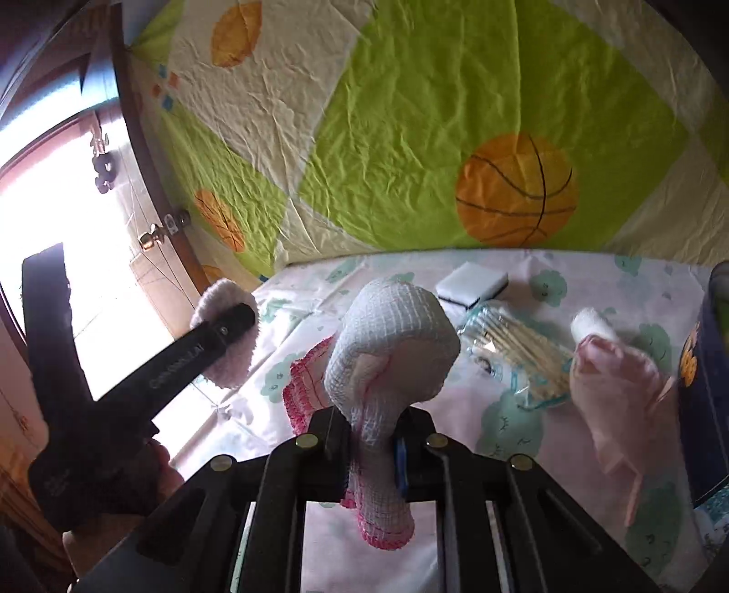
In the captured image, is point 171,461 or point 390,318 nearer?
point 390,318

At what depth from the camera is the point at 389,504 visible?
83 mm

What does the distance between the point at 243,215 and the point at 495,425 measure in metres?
0.525

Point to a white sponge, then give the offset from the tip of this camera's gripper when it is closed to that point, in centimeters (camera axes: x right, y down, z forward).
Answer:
[472,282], offset (9.9, -6.7, 12.6)

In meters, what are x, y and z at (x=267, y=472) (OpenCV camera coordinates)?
(-0.027, 0.042, 0.063)

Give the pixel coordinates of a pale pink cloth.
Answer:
(624, 402)

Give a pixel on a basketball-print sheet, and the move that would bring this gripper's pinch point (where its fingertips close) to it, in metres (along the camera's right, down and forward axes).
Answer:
(456, 136), offset (0.092, -0.222, 0.111)

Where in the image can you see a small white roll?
[592, 323]

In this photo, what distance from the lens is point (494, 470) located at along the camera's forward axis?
6.8 centimetres

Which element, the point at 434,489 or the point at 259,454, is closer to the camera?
the point at 434,489

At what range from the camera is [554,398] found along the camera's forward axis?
137 millimetres

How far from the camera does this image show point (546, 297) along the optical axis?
239 mm

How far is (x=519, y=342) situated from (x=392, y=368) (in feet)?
0.448

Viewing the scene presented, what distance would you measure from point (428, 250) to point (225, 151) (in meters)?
0.394

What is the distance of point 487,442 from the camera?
0.493ft

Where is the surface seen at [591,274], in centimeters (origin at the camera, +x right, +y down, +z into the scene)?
(25.1, -4.4, 23.7)

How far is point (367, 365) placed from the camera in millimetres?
83

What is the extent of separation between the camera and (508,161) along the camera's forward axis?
23.3cm

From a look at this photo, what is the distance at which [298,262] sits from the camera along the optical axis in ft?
1.788

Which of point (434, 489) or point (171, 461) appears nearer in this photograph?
point (434, 489)

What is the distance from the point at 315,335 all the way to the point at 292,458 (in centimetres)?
24.6

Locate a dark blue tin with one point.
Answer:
[706,411]

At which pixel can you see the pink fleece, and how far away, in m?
(228, 370), 0.160 m
